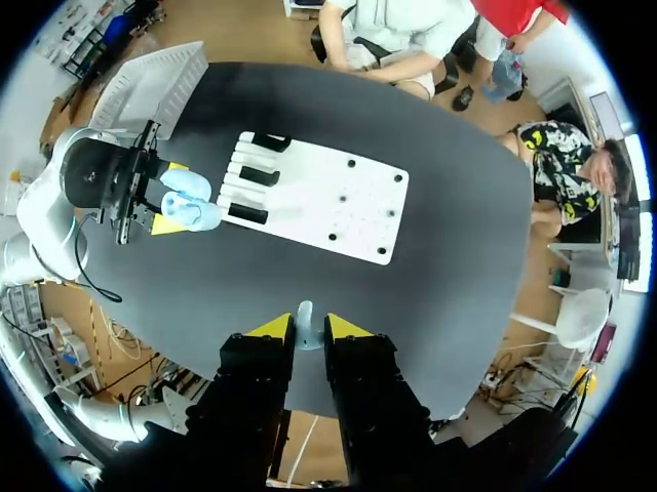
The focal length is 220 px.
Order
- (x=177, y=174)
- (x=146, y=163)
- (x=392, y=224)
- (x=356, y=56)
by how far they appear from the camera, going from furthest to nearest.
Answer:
(x=356, y=56) → (x=392, y=224) → (x=146, y=163) → (x=177, y=174)

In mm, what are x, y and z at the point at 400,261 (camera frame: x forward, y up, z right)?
(338, -37, 138)

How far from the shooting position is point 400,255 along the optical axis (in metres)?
0.338

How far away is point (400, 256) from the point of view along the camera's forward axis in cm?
33.8

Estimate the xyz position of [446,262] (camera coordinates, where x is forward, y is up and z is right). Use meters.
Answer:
(0.337, -0.042, 0.229)

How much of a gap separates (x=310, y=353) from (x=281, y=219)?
231 millimetres

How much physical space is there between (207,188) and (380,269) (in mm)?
282

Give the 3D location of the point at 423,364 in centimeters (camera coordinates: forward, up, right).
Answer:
(33.6, -24.5, 20.8)

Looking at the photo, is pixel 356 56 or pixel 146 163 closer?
pixel 146 163

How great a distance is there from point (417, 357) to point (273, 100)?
555 millimetres

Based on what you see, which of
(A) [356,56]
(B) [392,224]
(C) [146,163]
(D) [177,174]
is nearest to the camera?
(D) [177,174]

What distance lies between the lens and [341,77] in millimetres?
342

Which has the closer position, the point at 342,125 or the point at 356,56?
the point at 342,125

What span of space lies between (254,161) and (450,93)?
62.17 inches

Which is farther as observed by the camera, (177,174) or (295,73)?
(295,73)

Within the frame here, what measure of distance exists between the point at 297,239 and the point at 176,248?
23.1 cm

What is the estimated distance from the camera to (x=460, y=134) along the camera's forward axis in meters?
0.338

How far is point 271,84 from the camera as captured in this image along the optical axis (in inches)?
13.52

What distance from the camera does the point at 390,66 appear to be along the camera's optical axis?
471 mm

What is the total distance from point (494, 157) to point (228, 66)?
632mm

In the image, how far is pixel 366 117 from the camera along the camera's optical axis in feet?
1.117

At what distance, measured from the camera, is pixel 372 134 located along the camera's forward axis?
0.340 metres

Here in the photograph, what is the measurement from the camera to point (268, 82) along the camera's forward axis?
13.53 inches
